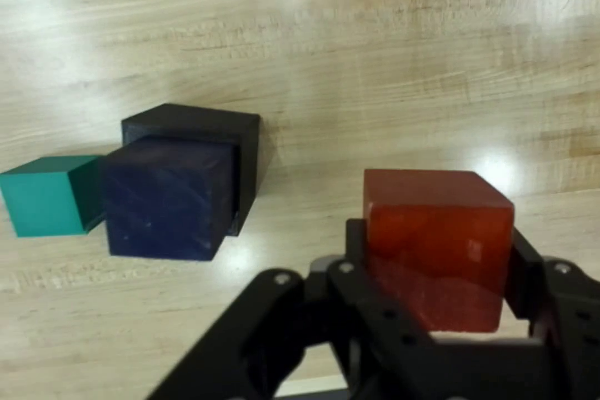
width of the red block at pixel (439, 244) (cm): 4.9
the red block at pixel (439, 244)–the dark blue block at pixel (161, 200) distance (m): 0.129
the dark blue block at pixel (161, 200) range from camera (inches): 7.5
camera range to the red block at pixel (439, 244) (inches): 5.5
